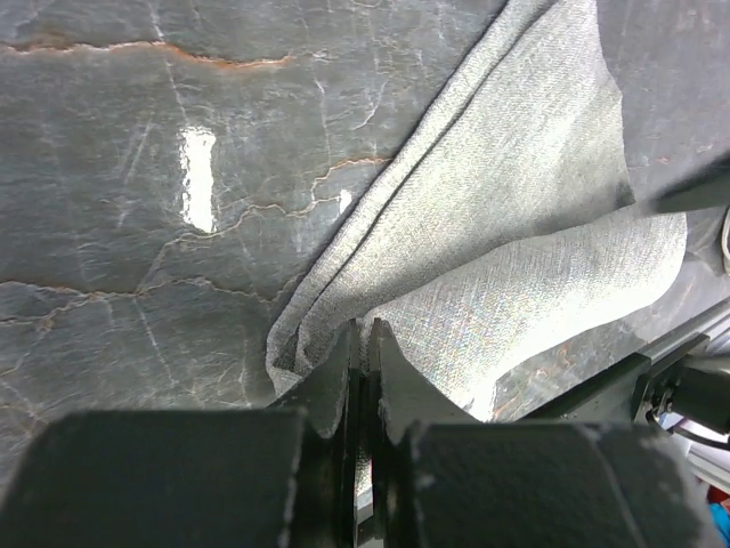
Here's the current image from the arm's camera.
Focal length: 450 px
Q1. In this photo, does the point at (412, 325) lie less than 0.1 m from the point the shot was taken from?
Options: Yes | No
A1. No

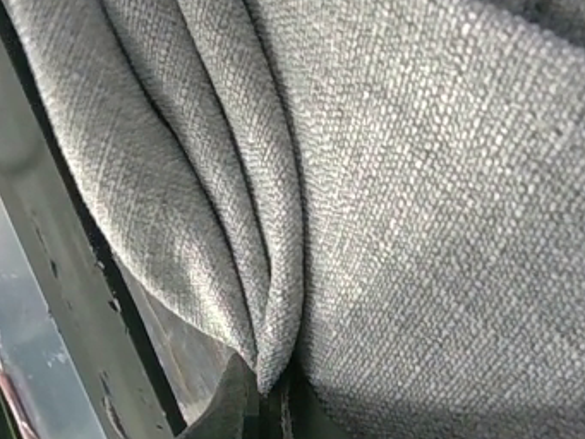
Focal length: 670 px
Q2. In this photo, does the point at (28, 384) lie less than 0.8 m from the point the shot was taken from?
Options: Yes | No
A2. Yes

